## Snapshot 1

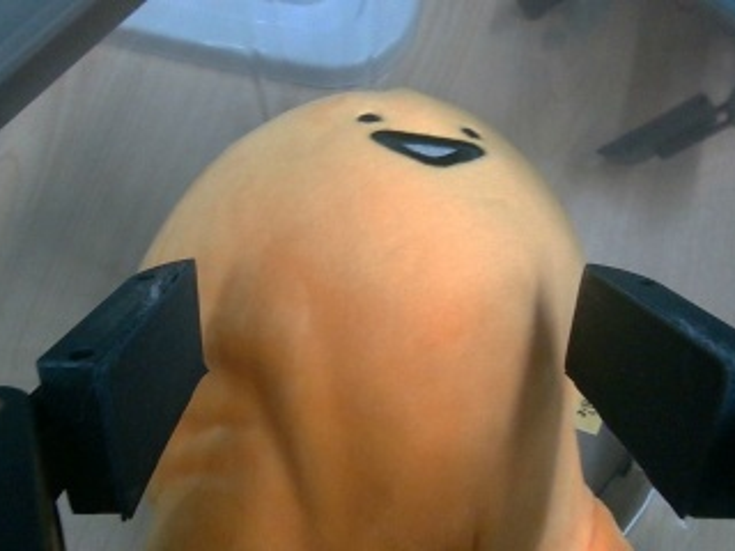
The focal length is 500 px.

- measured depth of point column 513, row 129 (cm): 23
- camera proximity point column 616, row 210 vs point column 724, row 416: point column 724, row 416
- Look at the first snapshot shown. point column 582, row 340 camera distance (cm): 10
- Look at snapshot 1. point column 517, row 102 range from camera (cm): 23
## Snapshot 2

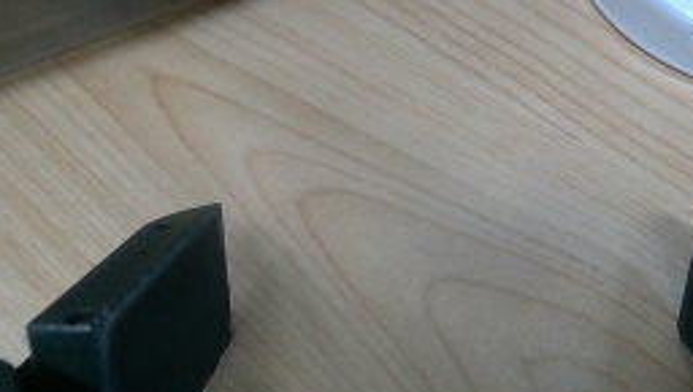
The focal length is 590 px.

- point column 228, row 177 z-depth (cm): 12
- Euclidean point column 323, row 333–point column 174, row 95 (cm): 6
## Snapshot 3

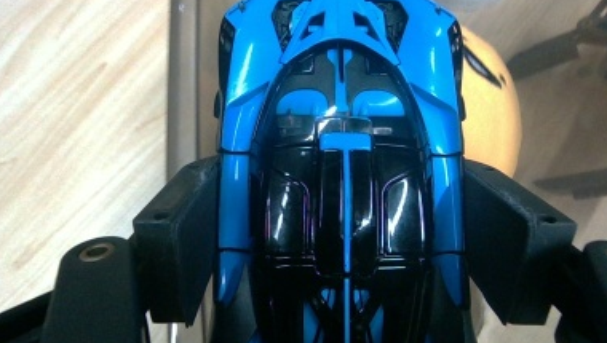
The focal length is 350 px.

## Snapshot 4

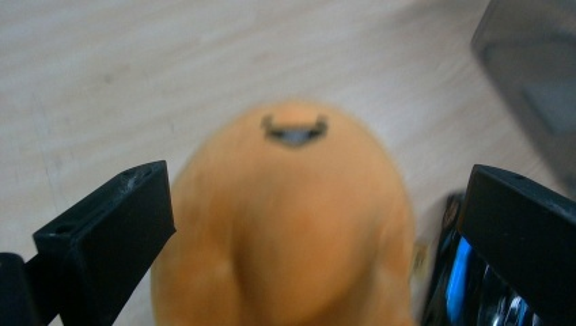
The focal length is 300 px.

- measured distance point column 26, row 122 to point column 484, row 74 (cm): 41
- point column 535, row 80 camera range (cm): 27
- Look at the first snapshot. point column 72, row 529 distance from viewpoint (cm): 18
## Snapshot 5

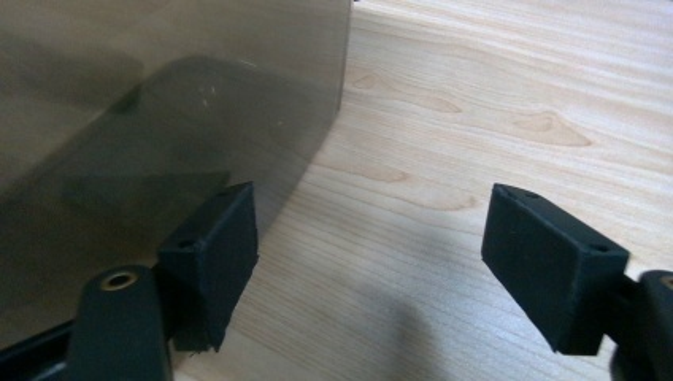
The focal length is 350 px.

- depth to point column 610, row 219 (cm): 15
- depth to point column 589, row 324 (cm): 7
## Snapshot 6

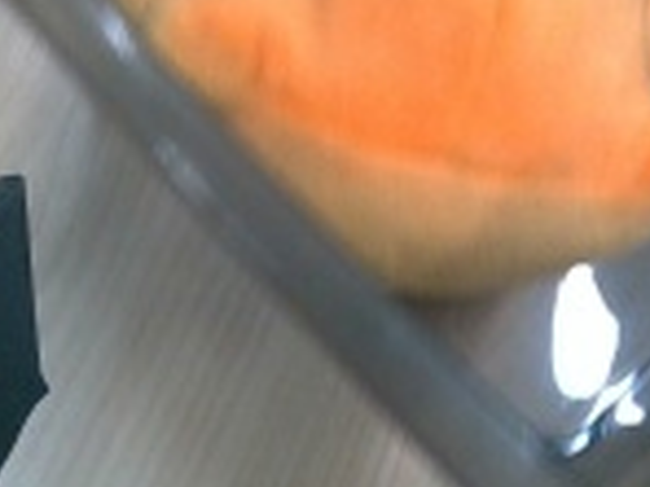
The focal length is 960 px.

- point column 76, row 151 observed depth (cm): 26
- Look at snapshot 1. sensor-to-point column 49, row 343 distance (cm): 19
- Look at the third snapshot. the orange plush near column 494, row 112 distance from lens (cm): 16
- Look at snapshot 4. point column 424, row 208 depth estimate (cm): 21
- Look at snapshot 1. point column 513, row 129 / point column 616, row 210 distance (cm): 6
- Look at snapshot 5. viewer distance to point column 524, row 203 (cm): 9
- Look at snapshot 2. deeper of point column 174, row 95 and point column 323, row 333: point column 174, row 95
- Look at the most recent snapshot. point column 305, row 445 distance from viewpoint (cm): 24
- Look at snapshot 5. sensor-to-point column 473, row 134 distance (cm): 18
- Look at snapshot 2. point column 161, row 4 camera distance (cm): 14
